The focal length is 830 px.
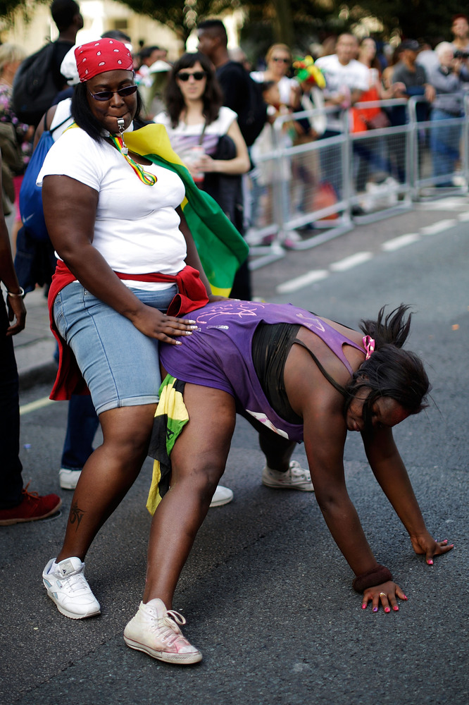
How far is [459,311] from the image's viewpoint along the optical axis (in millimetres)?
6695

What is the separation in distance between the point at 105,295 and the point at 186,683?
133 cm

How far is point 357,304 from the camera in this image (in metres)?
7.04

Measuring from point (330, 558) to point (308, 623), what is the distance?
1.53 feet

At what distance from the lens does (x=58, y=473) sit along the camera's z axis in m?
4.25

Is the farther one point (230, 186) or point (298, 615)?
point (230, 186)

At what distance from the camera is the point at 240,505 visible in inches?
150

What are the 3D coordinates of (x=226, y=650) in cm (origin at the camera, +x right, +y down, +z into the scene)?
(-3, 97, 271)

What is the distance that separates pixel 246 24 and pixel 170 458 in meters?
29.9

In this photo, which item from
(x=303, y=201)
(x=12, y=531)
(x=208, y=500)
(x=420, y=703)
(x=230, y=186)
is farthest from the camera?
(x=303, y=201)

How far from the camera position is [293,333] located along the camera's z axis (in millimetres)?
2885

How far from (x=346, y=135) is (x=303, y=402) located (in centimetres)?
789

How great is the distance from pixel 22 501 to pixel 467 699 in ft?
6.90

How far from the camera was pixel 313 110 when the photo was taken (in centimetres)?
977

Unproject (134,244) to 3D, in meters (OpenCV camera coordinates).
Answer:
(-0.37, -0.40, 3.09)

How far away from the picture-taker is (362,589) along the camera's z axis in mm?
2938

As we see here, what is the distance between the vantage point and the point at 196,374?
9.68 ft

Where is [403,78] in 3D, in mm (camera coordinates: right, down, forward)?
(2503, -4061, 12289)

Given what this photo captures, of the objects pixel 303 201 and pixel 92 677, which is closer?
pixel 92 677

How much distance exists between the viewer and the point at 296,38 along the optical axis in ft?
98.5

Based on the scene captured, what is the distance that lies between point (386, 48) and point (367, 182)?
9304mm

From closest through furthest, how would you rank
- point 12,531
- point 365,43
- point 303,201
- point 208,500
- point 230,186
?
point 208,500
point 12,531
point 230,186
point 303,201
point 365,43

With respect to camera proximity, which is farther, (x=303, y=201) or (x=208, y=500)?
(x=303, y=201)
